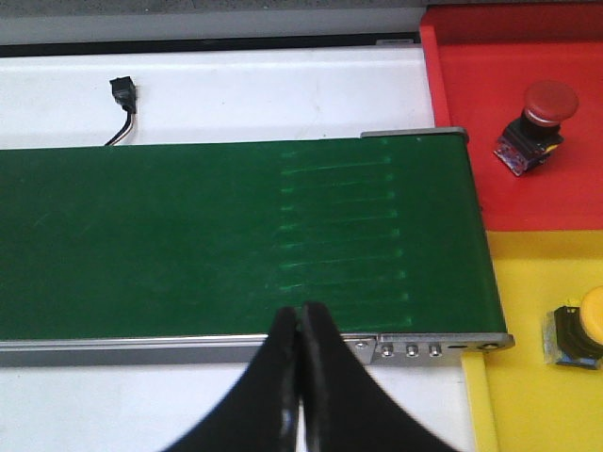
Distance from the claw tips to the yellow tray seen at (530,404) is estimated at 26.9 centimetres.
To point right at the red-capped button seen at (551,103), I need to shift 18.2 centimetres to the right and 2.7 centimetres up.
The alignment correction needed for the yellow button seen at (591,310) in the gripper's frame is 16.6 centimetres to the right and 7.7 centimetres down.
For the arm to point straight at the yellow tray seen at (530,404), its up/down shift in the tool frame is 15.9 centimetres down.
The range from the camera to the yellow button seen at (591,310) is 27.2 centimetres.
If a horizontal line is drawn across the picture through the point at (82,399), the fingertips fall above it.
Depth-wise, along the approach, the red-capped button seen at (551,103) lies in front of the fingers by 25.5 centimetres.
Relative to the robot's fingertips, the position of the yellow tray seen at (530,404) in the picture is lower.
